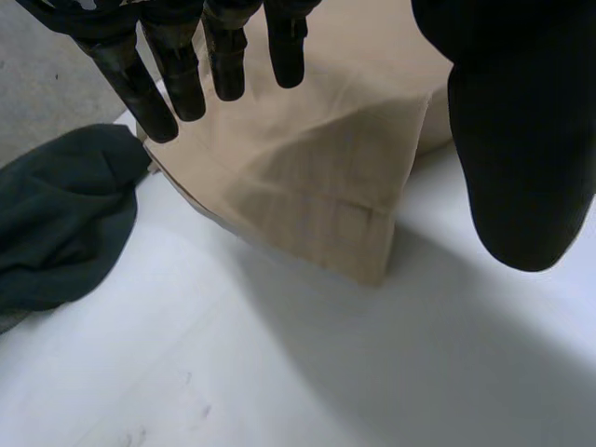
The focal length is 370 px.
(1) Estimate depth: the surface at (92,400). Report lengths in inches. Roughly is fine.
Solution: The depth is 8 in.
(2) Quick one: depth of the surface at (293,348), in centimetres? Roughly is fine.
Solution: Around 17 cm.
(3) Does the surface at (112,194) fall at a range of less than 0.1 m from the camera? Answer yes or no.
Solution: No
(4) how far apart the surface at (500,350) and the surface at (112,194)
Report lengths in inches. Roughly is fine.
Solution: They're about 13 in apart.
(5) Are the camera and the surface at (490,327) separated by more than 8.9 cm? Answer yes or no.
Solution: Yes
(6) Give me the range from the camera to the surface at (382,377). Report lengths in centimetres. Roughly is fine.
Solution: Depth: 14 cm.
